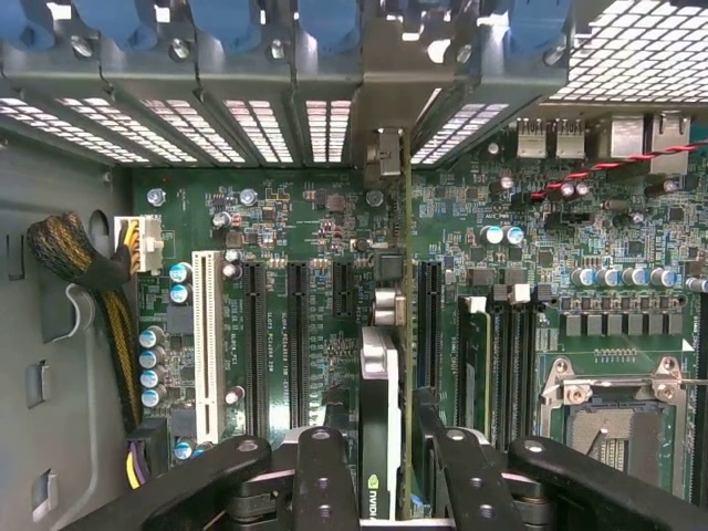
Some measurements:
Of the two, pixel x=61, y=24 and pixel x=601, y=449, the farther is pixel x=601, y=449.
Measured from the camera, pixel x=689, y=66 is 14 cm away.
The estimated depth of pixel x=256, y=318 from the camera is 20 cm.
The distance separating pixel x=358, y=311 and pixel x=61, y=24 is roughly 15 cm.
